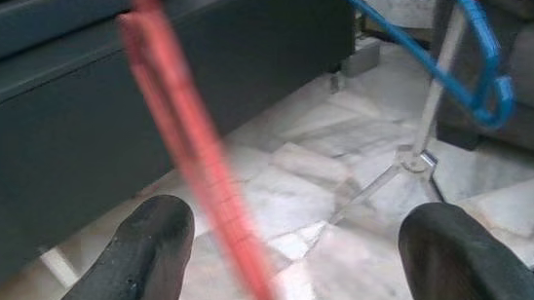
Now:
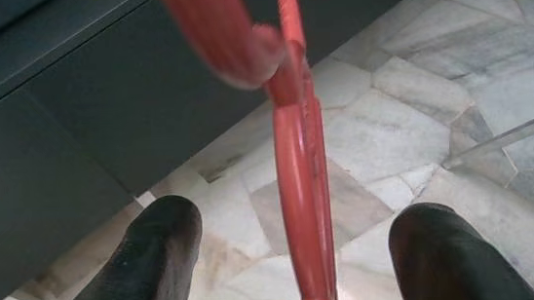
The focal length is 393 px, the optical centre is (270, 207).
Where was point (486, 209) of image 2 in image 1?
[367, 254]
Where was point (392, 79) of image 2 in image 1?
[287, 158]
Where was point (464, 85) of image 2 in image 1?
[343, 161]
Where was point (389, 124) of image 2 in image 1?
[285, 192]
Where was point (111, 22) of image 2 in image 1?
[39, 83]
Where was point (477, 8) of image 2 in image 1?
[349, 109]
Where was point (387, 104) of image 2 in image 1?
[283, 177]
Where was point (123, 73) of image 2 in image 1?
[45, 127]
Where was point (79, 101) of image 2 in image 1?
[0, 147]
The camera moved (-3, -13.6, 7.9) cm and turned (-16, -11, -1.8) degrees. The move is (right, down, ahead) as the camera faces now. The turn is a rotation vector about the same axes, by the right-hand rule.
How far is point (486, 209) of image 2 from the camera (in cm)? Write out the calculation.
Match in image 1: (367, 254)
Lens distortion: small
Corrected for the turn = (367, 254) rotated by (16, 11, 1.8) degrees = (453, 147)
Parallax in y = 147 − 209 = -62 px
Pixels from centre = 147 − 207 = -60 px
Depth = (focal length × move down − pixels from centre × move ahead) ÷ parallax = (393 × (-13.6) − (-60) × 7.9) ÷ (-62) = (-5344.8 − (-474)) ÷ (-62) = -4870.8 ÷ (-62) = 78.6 cm
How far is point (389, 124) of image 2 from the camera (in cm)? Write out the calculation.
Match in image 1: (285, 192)
Lens distortion: small
Corrected for the turn = (285, 192) rotated by (16, 11, 1.8) degrees = (368, 77)
Parallax in y = 77 − 124 = -47 px
Pixels from centre = 77 − 207 = -130 px
Depth = (focal length × move down − pixels from centre × move ahead) ÷ parallax = (393 × (-13.6) − (-130) × 7.9) ÷ (-47) = (-5344.8 − (-1027)) ÷ (-47) = -4317.8 ÷ (-47) = 91.9 cm
